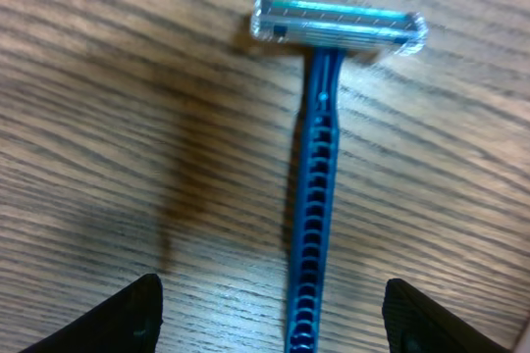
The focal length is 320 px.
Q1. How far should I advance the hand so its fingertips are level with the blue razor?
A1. 0.020 metres

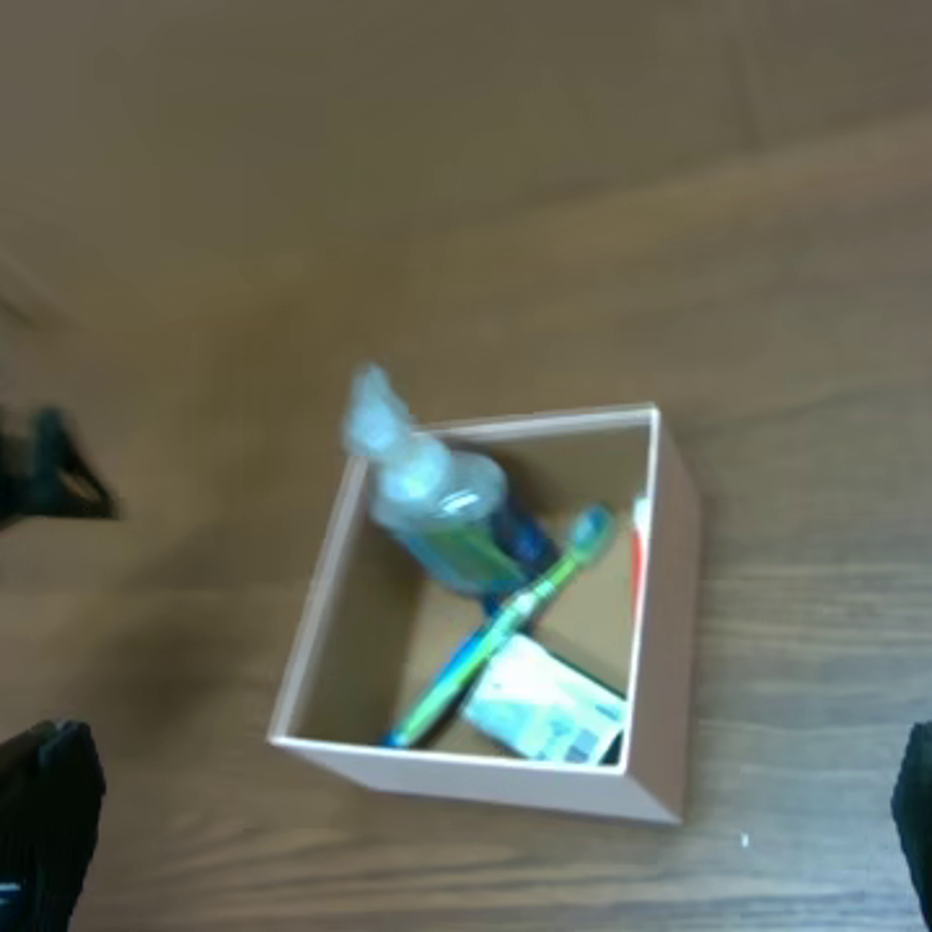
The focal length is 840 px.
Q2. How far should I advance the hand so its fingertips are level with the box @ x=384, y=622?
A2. 0.360 metres

